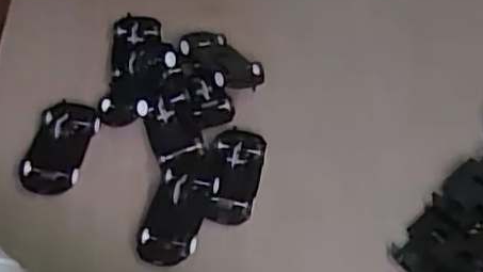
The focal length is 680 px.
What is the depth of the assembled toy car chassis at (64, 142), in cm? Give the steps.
Edge pixels: (77, 102), (38, 194)
Physical size ≈ 5.6 cm
Apparent size = sqrt((77 - 38)^2 + (194 - 102)^2) = 100 px
Distance = focal length * physical size / apparent size = 680 * 5.6 / 100 = 38.1 cm
